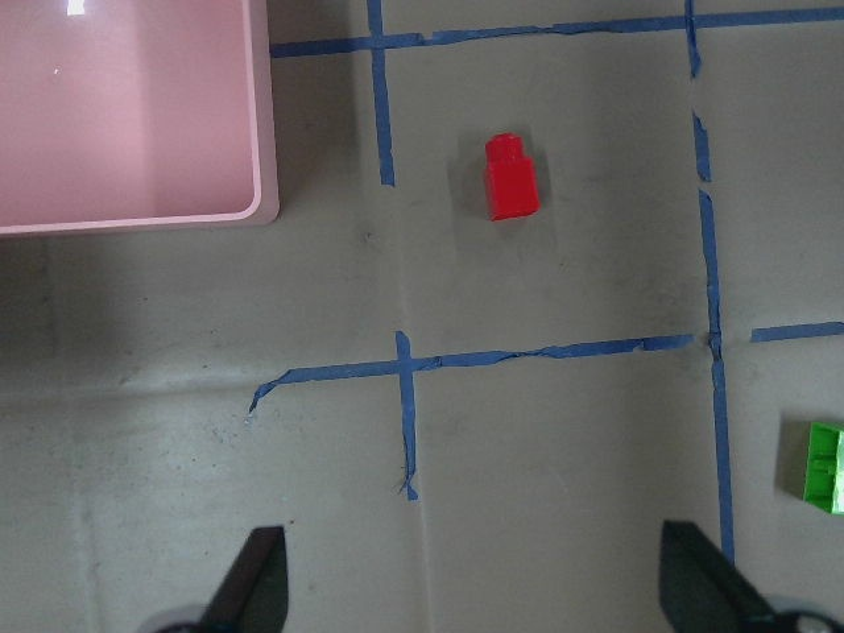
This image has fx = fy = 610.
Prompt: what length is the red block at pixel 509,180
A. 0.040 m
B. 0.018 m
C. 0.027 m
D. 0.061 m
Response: D.

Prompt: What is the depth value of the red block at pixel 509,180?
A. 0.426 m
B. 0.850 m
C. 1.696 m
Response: A.

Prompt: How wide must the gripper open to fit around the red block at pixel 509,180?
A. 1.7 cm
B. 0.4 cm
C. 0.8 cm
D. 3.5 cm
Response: D.

